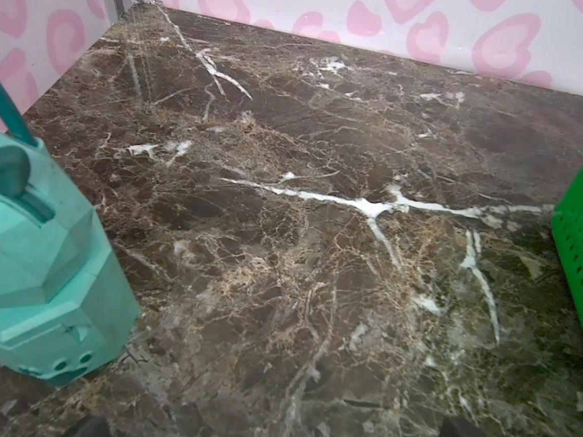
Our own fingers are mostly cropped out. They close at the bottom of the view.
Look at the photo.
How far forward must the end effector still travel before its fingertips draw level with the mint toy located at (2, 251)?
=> About 0.023 metres along the axis.
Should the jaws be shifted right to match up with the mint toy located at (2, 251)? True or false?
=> false
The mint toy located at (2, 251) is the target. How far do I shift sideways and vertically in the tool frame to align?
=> Shift 0.076 metres left and 0.041 metres up.
